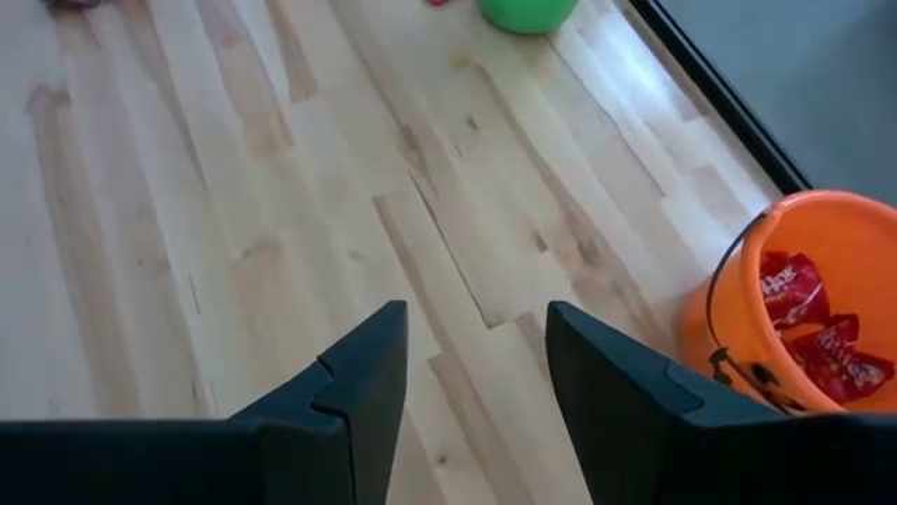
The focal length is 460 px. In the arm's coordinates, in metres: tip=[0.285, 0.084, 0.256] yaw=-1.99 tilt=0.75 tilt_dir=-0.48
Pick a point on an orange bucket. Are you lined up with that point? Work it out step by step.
Orange bucket: pixel (830, 225)
Where the gripper would land if lowered vertically: (440, 402)
Offset right in the image ~ 0.283 m
Offset up in the image ~ 0.121 m
Image right, in the arm's axes = (cos(yaw), sin(yaw)) = (cos(-1.99), sin(-1.99)) = (-0.407, -0.913)
Image up, in the arm's axes = (-sin(yaw), cos(yaw)) = (0.913, -0.407)
Move = offset right * image right + offset up * image up = 0.283 * (-0.407, -0.913) + 0.121 * (0.913, -0.407) = (-0.005, -0.308) m
New position = tip + move = (0.285, 0.084) + (-0.005, -0.308) = (0.280, -0.224) m
Distance to move = sqrt((-0.005)**2 + (-0.308)**2) = 0.308 m
Lined up (within 0.02 m)? 0.308 >= 0.02, so no
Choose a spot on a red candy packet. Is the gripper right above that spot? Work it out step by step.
Red candy packet: pixel (795, 299)
Where the gripper would land if lowered vertically: (440, 402)
Offset right in the image ~ 0.271 m
Offset up in the image ~ 0.074 m
Image right, in the arm's axes = (cos(yaw), sin(yaw)) = (cos(-1.99), sin(-1.99)) = (-0.407, -0.913)
Image up, in the arm's axes = (-sin(yaw), cos(yaw)) = (0.913, -0.407)
Move = offset right * image right + offset up * image up = 0.271 * (-0.407, -0.913) + 0.074 * (0.913, -0.407) = (-0.043, -0.278) m
New position = tip + move = (0.285, 0.084) + (-0.043, -0.278) = (0.242, -0.194) m
Distance to move = sqrt((-0.043)**2 + (-0.278)**2) = 0.281 m
Lined up (within 0.02 m)? 0.281 >= 0.02, so no
